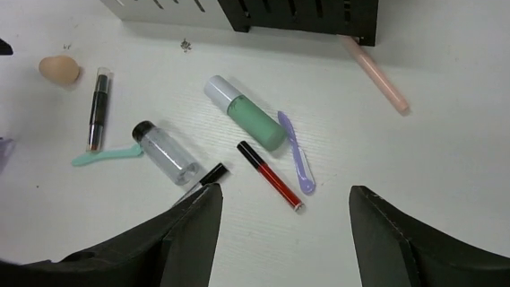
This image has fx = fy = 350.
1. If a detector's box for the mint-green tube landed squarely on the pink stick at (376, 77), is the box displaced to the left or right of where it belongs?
right
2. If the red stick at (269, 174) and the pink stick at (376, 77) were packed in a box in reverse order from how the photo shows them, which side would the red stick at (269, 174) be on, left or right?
right
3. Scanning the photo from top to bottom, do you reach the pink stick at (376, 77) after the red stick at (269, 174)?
no
